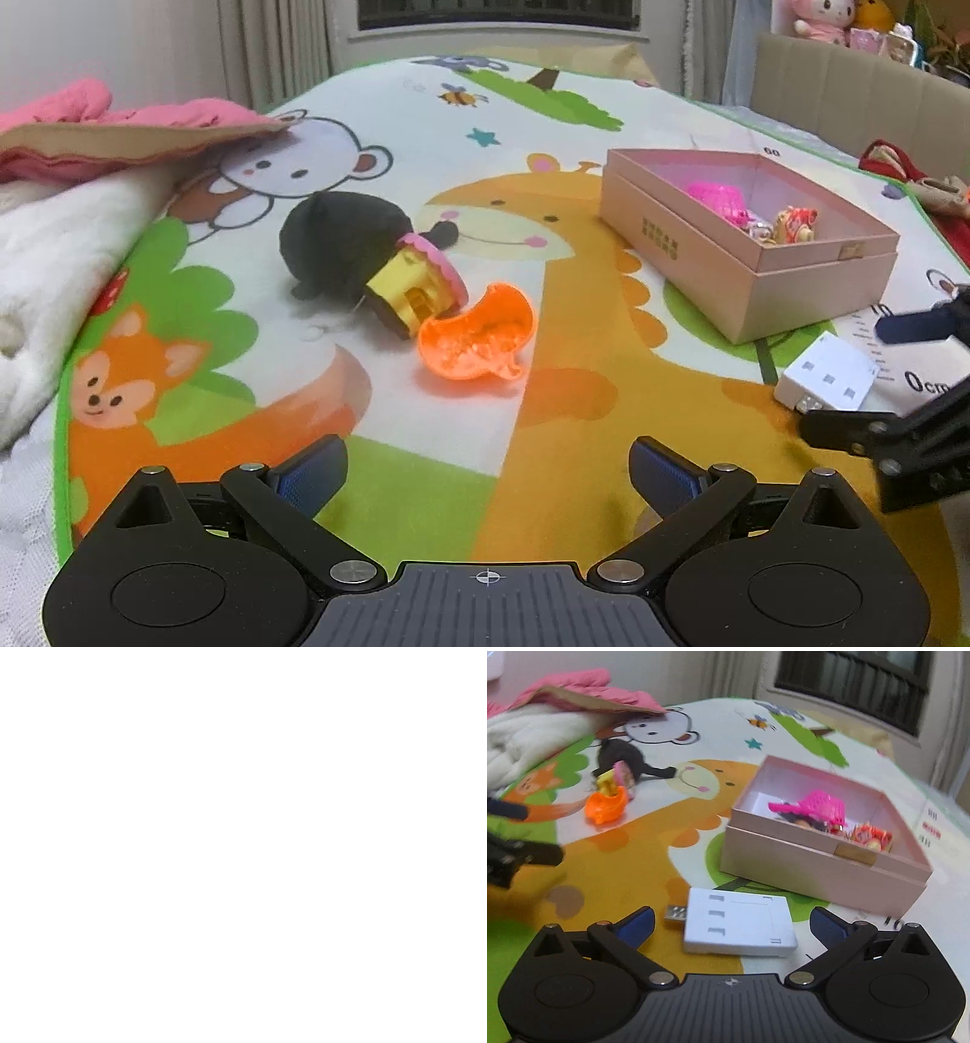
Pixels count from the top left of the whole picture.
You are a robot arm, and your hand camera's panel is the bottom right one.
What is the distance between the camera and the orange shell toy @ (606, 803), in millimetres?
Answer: 260 mm.
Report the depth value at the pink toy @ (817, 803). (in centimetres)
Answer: 30.2 cm.
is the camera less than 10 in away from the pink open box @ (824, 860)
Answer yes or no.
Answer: Yes.
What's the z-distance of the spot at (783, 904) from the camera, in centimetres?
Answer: 17.3 cm.
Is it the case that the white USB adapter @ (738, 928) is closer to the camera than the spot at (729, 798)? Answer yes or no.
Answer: Yes.
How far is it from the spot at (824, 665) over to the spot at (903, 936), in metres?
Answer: 2.311 m.
